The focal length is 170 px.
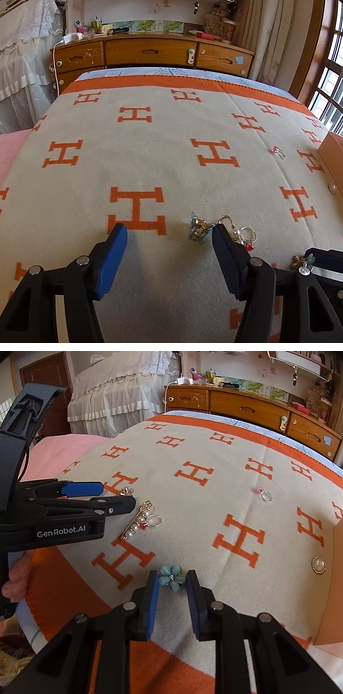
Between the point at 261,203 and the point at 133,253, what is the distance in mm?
123

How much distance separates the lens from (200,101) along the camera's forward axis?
27.7cm

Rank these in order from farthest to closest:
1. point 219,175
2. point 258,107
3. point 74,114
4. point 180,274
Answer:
point 258,107 → point 74,114 → point 219,175 → point 180,274

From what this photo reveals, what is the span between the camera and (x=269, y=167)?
0.19 m

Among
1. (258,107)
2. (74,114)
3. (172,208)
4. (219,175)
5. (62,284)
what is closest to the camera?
(62,284)

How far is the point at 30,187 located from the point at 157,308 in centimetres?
16.4

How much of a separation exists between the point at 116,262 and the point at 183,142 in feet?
0.48

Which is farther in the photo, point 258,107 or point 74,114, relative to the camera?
point 258,107

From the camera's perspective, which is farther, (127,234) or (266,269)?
(127,234)

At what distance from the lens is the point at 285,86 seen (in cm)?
74.3

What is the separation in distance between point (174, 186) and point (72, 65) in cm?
102.1

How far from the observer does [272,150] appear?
0.21 metres

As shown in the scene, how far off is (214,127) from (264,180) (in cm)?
9.7

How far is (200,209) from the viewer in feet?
0.46

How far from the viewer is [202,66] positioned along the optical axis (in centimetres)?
83.8

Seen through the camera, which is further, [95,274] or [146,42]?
[146,42]

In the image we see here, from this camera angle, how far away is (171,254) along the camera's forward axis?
4.48 inches

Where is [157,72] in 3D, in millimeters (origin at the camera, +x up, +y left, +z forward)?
(247, 34, 382)

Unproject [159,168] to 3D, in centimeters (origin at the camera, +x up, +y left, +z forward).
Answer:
(0.3, 1.1, 16.7)

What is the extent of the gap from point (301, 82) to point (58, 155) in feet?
3.33

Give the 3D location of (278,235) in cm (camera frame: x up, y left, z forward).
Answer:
(-5.6, -9.7, 12.8)

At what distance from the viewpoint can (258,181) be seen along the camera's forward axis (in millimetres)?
168

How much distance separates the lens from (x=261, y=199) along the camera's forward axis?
153 millimetres
